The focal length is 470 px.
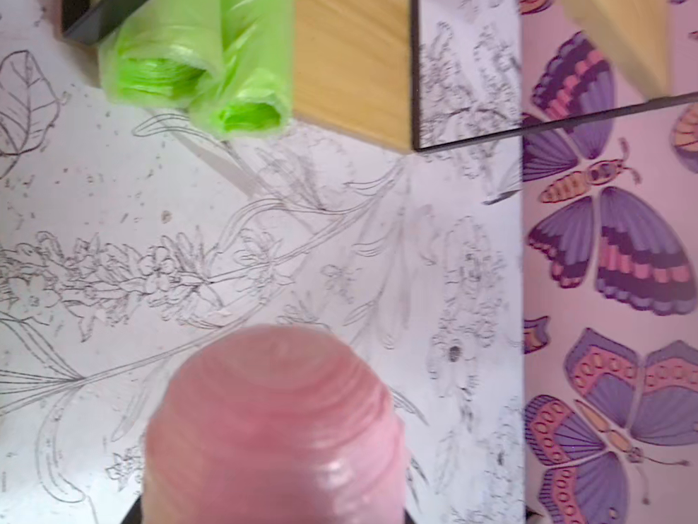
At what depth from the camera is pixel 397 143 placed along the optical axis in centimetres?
39.7

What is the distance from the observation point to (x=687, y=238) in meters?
0.57

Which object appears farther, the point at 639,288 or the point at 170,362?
the point at 639,288

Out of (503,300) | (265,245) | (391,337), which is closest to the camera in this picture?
(265,245)

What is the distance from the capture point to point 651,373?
590 millimetres

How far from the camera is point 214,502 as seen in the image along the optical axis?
62 mm

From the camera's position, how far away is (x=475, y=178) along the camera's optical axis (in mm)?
531

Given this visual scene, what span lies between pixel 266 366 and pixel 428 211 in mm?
394

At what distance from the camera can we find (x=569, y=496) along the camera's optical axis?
634 millimetres

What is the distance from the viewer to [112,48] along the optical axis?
174 millimetres

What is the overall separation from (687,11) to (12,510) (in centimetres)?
73.3

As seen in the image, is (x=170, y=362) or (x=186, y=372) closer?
(x=186, y=372)

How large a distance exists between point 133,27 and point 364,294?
0.25m

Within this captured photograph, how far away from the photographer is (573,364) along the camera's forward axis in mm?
637

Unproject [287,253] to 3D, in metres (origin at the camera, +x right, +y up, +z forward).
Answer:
(-0.043, 0.005, 0.309)

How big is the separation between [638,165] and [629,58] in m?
0.40

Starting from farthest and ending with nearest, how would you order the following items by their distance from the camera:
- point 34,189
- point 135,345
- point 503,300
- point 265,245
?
point 503,300 > point 265,245 > point 135,345 > point 34,189

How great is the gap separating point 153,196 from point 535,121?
57.1cm

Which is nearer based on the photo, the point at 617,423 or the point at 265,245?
the point at 265,245

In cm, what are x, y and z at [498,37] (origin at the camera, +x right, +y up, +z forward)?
(16.6, 24.6, 58.6)

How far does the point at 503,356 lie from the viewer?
576 millimetres

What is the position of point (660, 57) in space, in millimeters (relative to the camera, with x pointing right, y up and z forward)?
(168, 107, 295)
